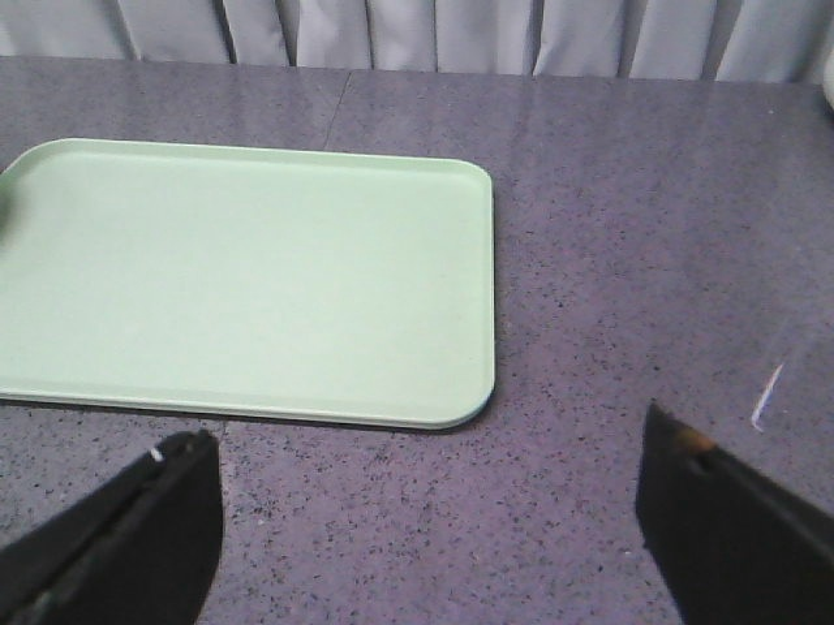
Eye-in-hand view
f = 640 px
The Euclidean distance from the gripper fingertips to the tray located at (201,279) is thirteen inches.
